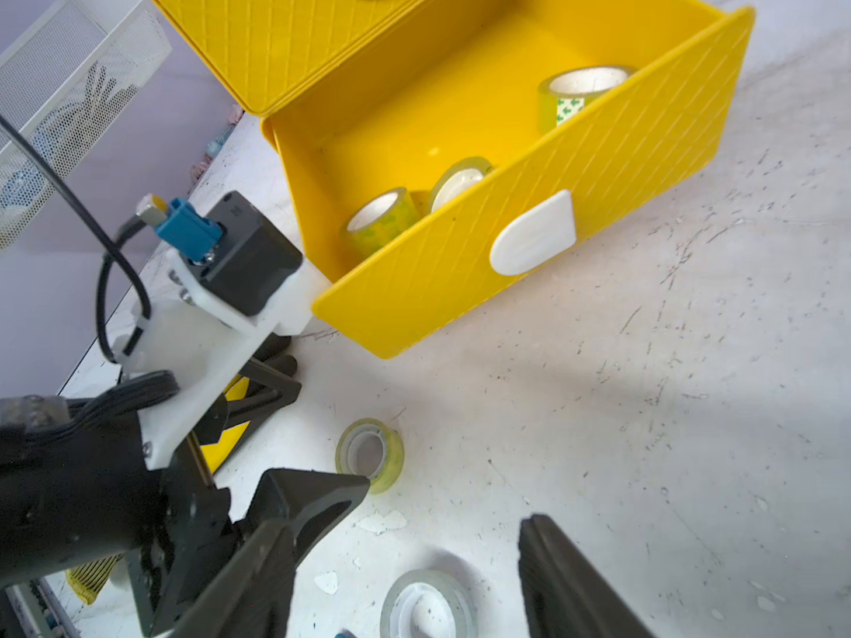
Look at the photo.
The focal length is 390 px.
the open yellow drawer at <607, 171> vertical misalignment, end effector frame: Up: 6.5 cm.
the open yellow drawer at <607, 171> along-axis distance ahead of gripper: 10.3 cm.
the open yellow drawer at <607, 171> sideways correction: Right: 8.1 cm.
